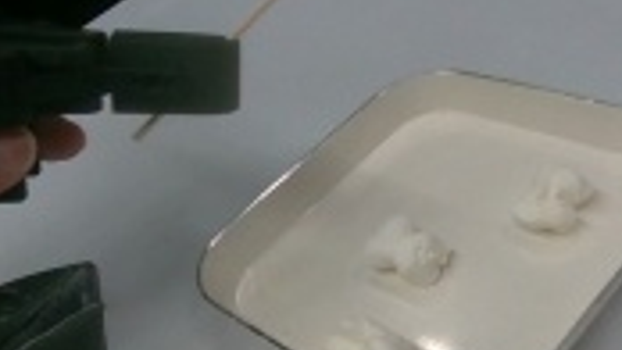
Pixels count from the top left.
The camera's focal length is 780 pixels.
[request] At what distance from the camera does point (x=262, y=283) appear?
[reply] 309 mm
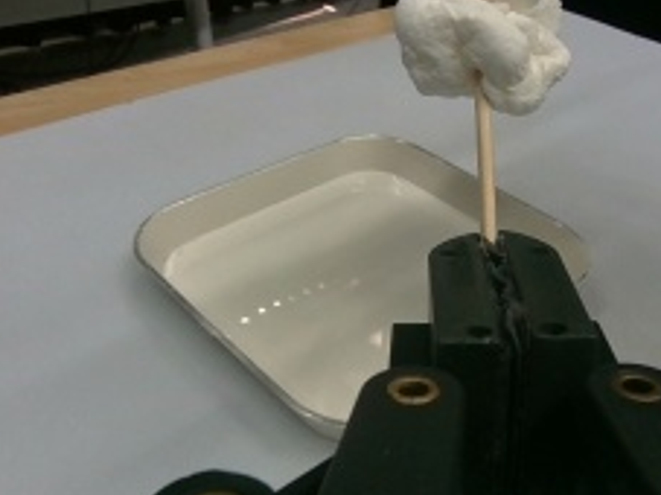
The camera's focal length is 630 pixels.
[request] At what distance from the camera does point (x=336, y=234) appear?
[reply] 300 mm
